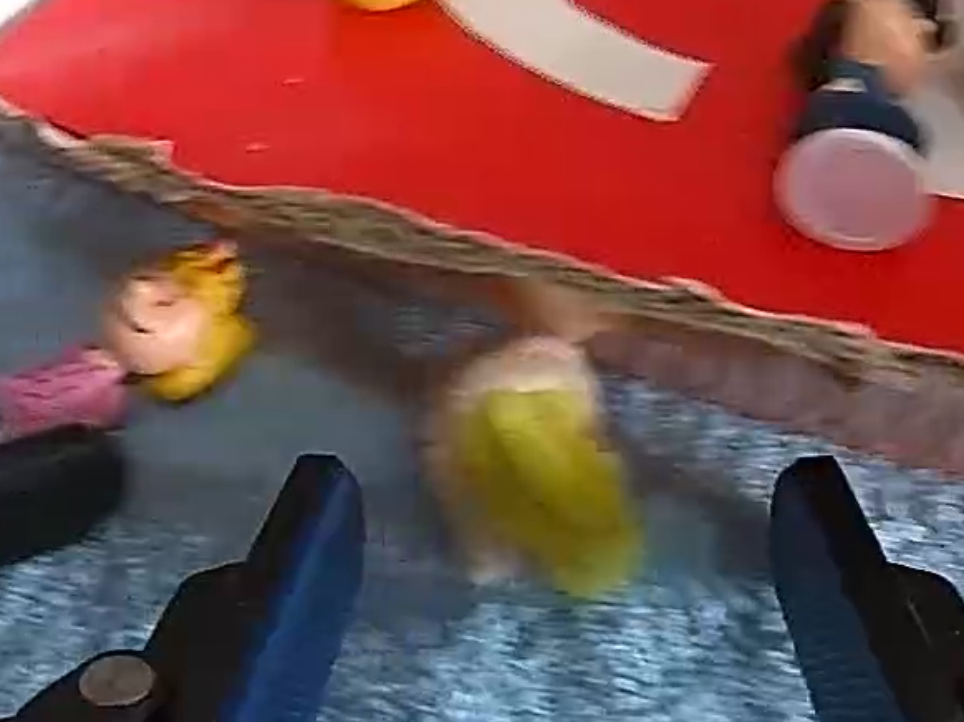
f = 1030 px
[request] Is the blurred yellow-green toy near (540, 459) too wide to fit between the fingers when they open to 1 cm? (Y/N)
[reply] Y.
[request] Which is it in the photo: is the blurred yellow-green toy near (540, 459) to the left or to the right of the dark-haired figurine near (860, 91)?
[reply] Left.
